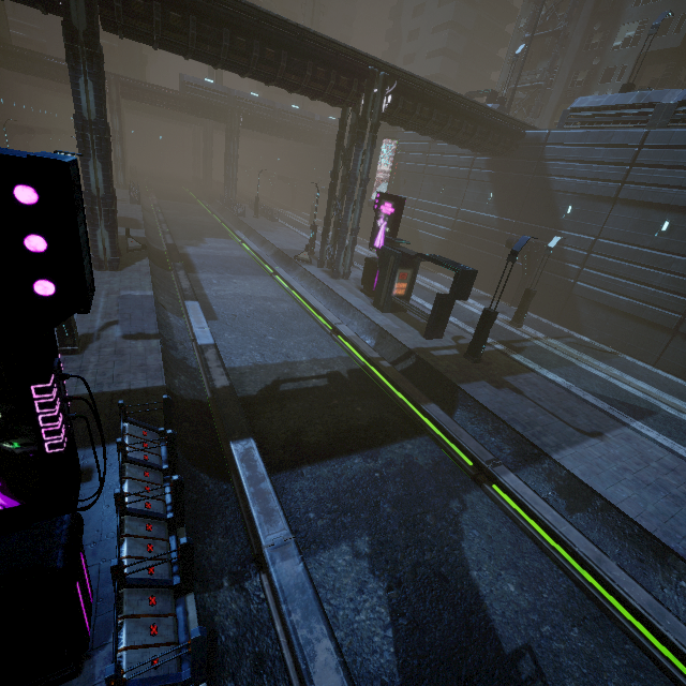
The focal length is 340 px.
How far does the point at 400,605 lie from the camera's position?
691cm

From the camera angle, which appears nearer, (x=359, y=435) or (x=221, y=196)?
(x=359, y=435)

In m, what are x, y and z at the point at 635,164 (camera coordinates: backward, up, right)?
(-19.84, 10.32, 16.90)

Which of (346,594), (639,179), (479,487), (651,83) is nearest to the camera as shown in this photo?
(346,594)

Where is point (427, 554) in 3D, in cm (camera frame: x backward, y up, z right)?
(-799, -493, 196)

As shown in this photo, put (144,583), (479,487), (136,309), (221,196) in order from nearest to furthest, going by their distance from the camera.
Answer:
1. (144,583)
2. (479,487)
3. (136,309)
4. (221,196)

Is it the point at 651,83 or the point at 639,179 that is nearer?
the point at 639,179

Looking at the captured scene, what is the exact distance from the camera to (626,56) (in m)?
31.2

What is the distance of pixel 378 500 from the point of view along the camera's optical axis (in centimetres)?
913

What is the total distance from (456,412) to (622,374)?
11268mm

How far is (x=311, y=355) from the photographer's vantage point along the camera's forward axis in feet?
51.4

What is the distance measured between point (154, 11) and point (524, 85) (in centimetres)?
3826

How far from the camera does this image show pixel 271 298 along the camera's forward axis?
21375mm

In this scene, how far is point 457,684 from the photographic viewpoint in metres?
5.94

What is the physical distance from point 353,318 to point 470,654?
48.6 feet

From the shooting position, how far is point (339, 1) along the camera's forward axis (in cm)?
6606

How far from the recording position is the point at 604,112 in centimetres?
2134

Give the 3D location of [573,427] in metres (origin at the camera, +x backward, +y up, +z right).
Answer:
(-12.18, -2.99, 8.20)

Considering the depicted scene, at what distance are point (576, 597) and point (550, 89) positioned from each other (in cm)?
4510

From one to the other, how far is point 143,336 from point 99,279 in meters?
6.50

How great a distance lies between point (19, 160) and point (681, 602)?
42.6 feet

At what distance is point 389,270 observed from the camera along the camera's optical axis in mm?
18719
